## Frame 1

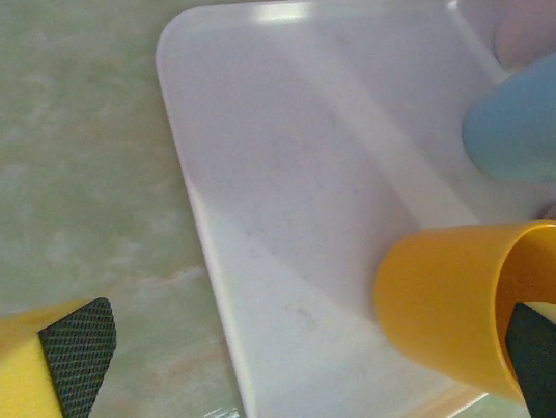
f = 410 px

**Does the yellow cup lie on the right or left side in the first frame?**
Right.

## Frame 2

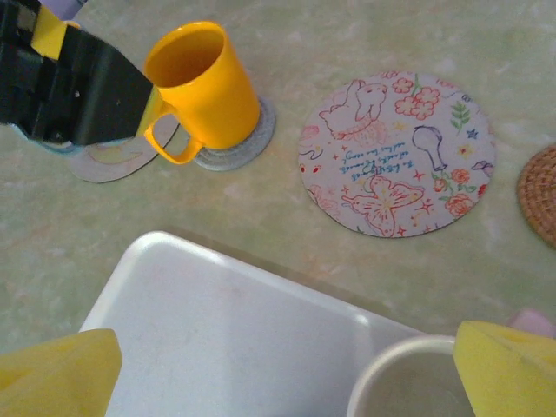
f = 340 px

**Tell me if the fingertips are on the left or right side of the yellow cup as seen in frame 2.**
Right.

